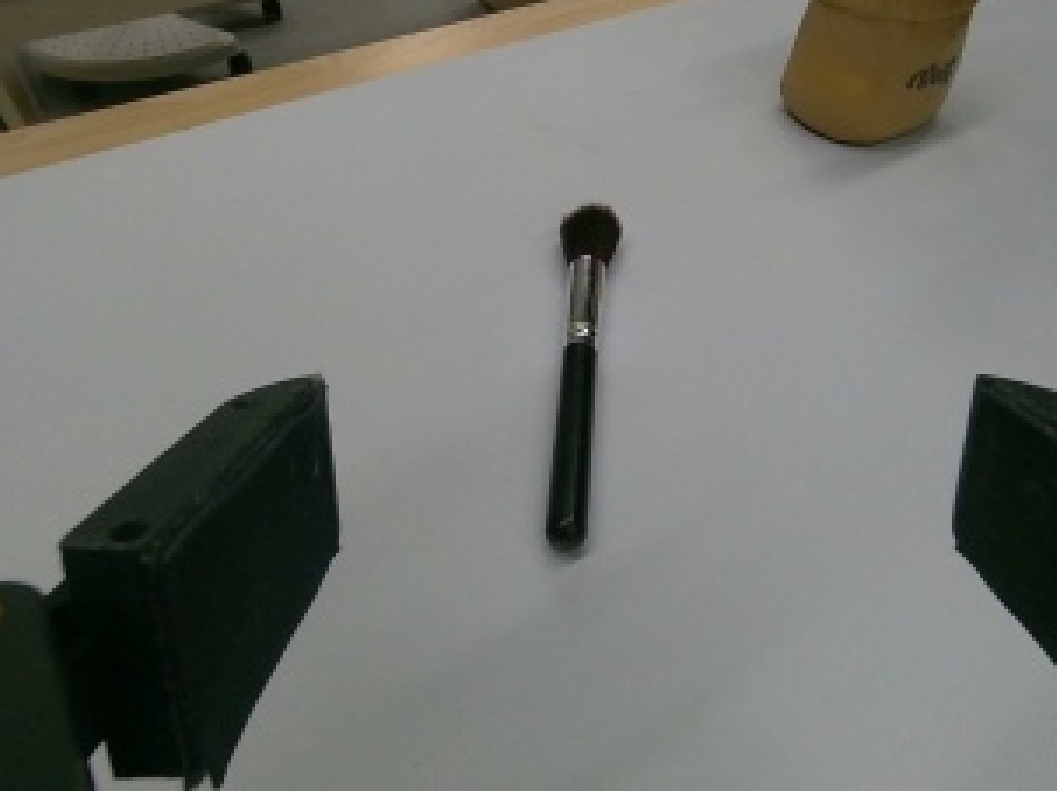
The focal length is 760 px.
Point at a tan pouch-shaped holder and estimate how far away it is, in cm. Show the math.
Position in the image: (880, 47)
Opposite edges: (806, 10), (958, 61)
Apparent size = sqrt((958 - 806)**2 + (61 - 10)**2) = 160 px
True size ~ 7.4 cm
Distance = focal length * true size / apparent size = 760 * 7.4 / 160 = 35.1 cm
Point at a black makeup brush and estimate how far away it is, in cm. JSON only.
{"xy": [589, 229], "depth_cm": 29.3}
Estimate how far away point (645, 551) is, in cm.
21.1
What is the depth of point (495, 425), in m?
0.244
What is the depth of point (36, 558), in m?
0.209
